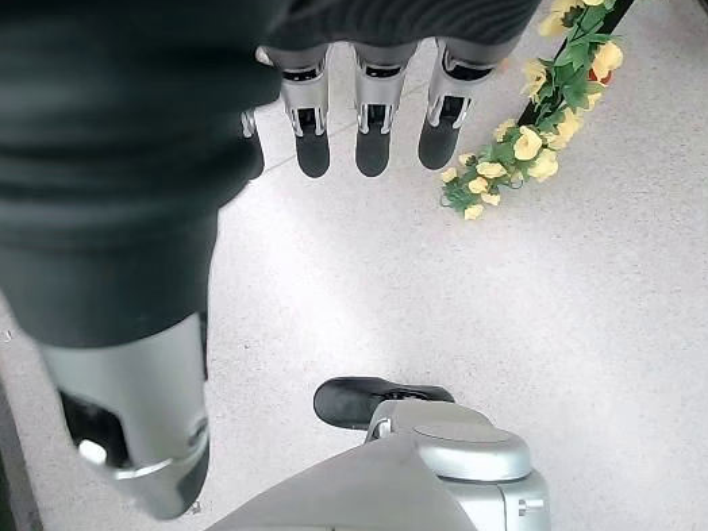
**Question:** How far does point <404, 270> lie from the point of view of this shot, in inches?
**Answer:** ~25.1 in

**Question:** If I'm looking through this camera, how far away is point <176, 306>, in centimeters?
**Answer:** ~6.2 cm

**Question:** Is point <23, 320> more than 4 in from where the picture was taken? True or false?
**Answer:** False

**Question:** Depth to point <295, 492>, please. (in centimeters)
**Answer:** ~17.4 cm

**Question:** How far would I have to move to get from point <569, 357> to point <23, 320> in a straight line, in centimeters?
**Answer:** ~64.7 cm

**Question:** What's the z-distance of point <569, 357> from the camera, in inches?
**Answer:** ~23.6 in

